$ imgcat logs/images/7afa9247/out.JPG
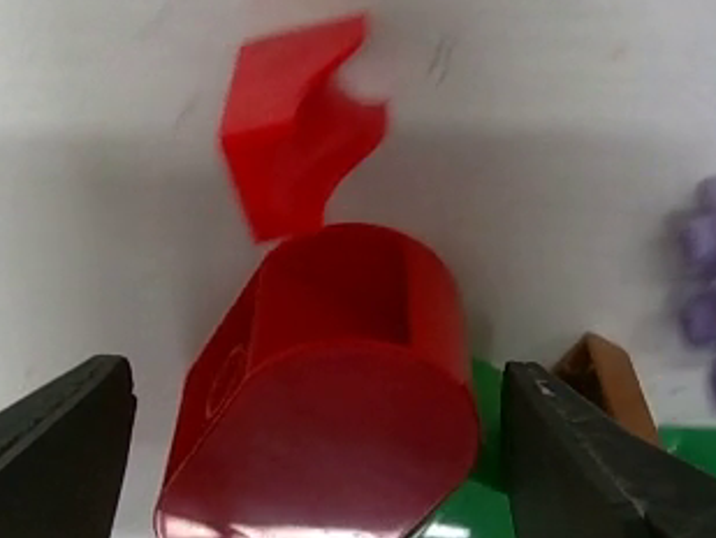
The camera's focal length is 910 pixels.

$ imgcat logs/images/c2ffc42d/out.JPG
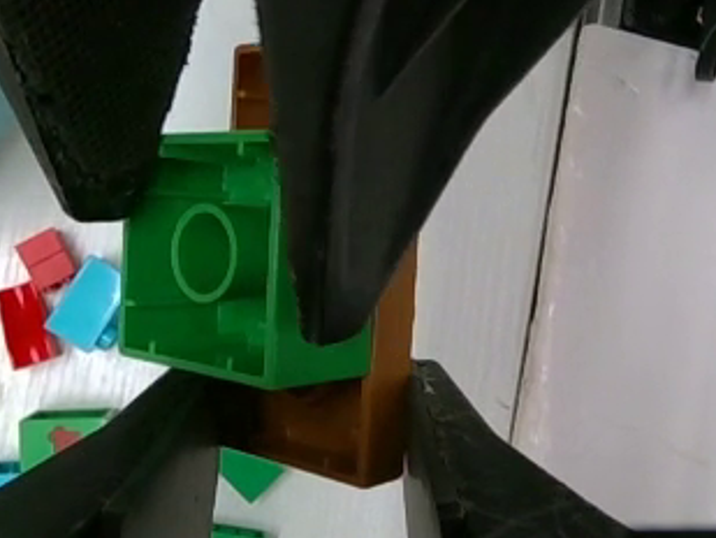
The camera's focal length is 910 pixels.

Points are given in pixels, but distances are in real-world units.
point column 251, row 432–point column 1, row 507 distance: 56 mm.
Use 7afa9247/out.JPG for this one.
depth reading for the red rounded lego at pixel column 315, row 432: 127 mm.
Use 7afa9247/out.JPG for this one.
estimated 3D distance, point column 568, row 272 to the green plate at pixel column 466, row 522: 46 mm.
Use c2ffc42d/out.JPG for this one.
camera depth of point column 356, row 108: 75 mm.
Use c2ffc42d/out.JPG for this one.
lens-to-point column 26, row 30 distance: 93 mm.
